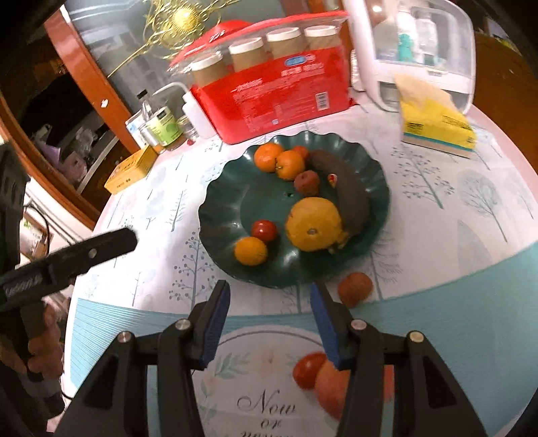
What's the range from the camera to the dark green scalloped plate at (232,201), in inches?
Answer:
I'd say 11.2 inches.
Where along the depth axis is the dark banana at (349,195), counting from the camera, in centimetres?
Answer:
Roughly 20.1 centimetres from the viewpoint.
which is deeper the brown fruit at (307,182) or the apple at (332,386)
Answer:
I'd go with the brown fruit.
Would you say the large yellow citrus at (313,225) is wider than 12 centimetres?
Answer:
No
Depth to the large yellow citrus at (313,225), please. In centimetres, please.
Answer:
It's about 17.8 centimetres away.
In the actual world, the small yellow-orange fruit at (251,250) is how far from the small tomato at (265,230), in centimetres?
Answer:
About 2.9 centimetres apart.
